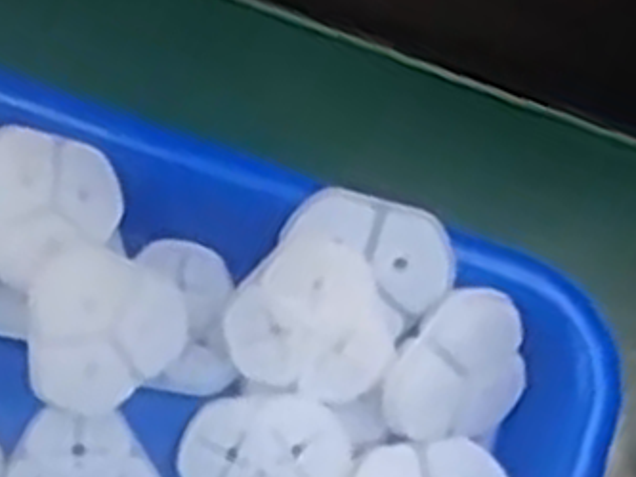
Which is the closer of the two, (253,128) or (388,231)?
(388,231)

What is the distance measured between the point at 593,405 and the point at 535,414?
13 millimetres

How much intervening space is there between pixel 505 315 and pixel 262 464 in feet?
0.208

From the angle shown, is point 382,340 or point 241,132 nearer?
point 382,340

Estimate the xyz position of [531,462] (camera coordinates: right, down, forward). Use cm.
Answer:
(4.7, 5.0, 32.3)

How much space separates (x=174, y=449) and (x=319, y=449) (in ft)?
0.117

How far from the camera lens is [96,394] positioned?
31.3cm

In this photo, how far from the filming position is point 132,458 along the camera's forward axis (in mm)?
320

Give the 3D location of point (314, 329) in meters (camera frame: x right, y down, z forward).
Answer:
(-0.001, 0.020, 0.320)

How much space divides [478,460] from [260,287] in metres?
0.062

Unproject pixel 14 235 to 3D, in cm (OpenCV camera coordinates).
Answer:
(-6.6, -0.1, 31.1)

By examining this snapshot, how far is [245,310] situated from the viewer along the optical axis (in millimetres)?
320

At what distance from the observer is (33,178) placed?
31.4 cm

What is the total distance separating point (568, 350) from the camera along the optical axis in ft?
1.066

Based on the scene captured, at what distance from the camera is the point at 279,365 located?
322 millimetres

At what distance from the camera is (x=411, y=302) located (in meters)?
0.320

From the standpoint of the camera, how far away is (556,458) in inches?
12.64

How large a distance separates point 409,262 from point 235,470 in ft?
0.197

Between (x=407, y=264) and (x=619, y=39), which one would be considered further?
(x=619, y=39)

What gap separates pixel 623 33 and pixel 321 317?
13.3cm

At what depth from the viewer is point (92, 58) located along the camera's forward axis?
38.9cm
